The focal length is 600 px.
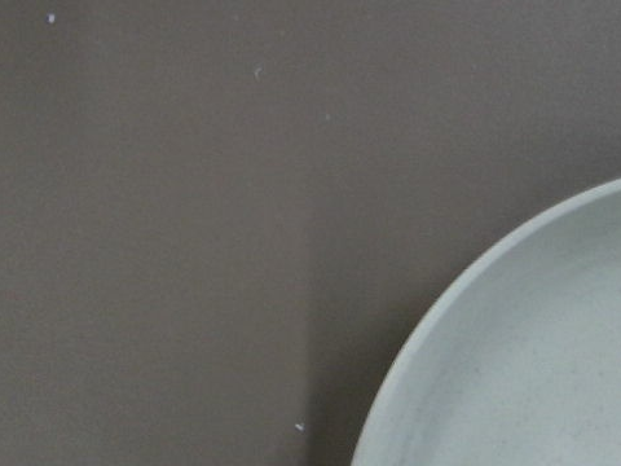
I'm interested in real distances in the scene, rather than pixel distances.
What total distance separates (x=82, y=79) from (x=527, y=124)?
12.9 centimetres

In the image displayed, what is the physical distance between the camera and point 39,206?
0.164 m

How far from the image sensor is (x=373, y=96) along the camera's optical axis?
0.579 feet

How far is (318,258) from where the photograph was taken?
170mm

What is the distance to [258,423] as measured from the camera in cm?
16.4

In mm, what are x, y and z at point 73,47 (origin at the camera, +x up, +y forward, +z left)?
(53, 169, 67)

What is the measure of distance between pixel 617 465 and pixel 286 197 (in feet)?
0.389

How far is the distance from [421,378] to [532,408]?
3.6 cm

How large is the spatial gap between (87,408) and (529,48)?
164mm

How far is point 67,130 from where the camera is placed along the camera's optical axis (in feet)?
0.546

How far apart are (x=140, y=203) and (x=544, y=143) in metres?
0.118

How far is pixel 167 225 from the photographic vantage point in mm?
167

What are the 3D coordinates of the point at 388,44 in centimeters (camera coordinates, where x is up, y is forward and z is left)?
(5.5, 17.8, -2.3)

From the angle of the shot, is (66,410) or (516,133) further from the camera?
(516,133)

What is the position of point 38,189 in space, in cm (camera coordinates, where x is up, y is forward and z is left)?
(1.2, 16.4, 7.5)

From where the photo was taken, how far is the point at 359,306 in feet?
0.558

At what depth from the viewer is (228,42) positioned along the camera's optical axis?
0.569 ft

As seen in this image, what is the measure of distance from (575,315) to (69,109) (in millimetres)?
153

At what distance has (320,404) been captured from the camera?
0.166m
